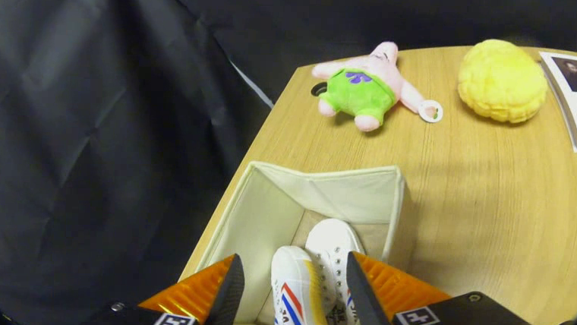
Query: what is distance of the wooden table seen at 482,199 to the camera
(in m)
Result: 0.279
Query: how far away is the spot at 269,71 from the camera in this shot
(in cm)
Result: 97.9
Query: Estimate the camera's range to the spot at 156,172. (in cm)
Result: 83.4
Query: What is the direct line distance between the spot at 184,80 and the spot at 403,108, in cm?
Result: 77.6
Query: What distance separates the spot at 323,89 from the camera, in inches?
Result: 25.0
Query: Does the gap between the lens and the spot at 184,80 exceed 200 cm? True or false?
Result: False
